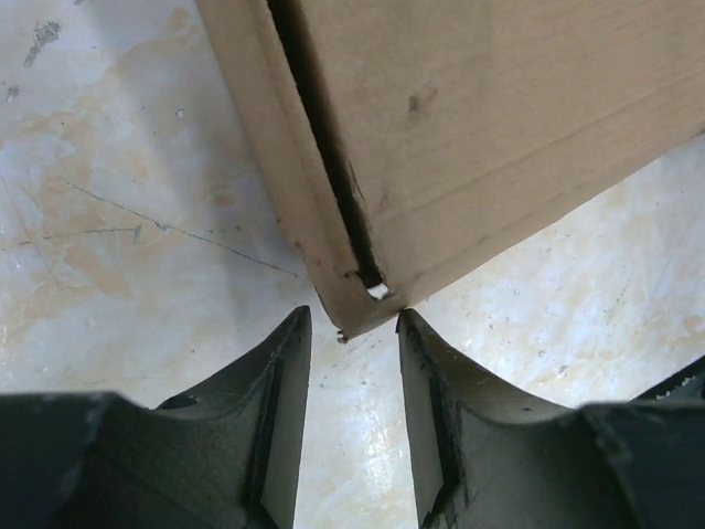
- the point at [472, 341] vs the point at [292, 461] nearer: point at [292, 461]
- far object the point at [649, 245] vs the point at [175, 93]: point at [649, 245]
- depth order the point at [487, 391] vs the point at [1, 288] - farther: point at [1, 288]
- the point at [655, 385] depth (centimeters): 33.0
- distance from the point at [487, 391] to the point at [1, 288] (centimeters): 13.6
